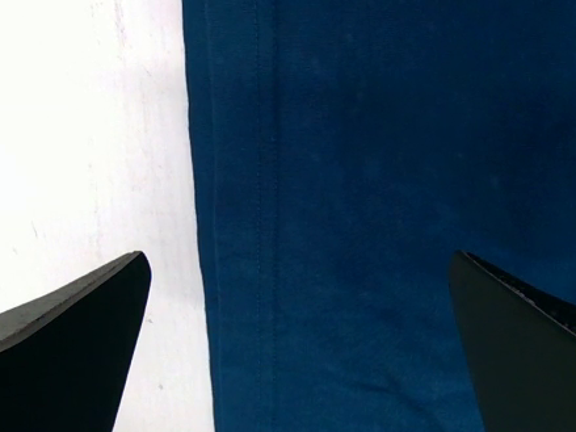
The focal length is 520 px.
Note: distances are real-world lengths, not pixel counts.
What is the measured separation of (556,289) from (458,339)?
36 millimetres

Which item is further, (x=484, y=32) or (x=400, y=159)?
(x=400, y=159)

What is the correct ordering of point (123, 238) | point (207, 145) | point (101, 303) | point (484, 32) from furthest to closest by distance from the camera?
point (123, 238)
point (207, 145)
point (484, 32)
point (101, 303)

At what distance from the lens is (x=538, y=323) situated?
0.09 meters

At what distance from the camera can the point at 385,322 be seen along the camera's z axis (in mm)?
183

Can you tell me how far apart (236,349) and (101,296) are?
0.347 feet

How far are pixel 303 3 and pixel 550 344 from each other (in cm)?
12.7

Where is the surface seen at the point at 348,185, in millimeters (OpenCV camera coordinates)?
(21, -10, 176)

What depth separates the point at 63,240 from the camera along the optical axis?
0.795 ft

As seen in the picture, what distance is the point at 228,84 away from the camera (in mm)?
185

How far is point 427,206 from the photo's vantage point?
166 mm

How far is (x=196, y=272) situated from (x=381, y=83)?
0.11 metres

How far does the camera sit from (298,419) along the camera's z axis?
0.692 ft

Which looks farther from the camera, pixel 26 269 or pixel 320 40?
pixel 26 269

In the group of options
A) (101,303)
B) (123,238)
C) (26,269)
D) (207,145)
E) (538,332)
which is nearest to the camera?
(538,332)

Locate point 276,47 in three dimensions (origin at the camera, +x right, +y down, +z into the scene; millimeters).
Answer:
(-4, -57, 175)

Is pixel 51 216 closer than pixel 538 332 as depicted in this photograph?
No

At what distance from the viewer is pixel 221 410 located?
0.23 meters

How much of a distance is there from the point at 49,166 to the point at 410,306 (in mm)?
169

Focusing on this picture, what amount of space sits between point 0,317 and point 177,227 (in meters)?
0.12

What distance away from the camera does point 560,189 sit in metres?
0.15

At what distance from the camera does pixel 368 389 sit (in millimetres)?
193

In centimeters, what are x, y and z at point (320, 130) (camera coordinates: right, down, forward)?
(1.1, -2.9, 17.5)
